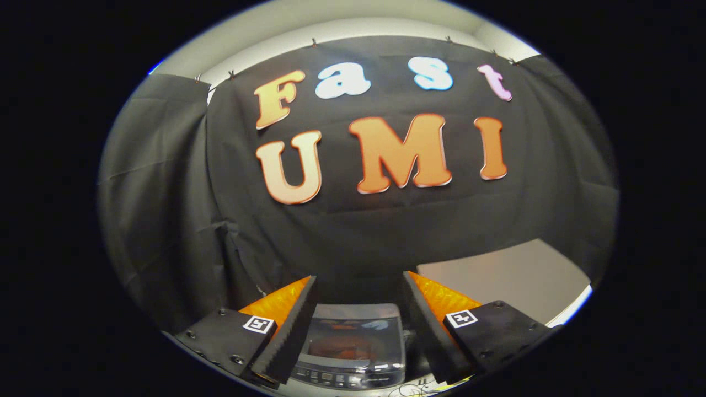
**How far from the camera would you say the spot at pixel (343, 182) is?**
The depth is 664 millimetres.

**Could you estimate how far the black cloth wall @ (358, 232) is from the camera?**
710 millimetres.

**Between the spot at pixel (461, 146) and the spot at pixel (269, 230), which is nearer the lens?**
Looks like the spot at pixel (461, 146).

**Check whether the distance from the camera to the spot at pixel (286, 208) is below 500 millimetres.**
No

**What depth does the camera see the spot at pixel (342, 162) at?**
It's 647 millimetres away.

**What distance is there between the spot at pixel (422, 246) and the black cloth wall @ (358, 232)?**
Best guess: 277 millimetres.

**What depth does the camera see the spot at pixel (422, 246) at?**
About 691 millimetres from the camera.

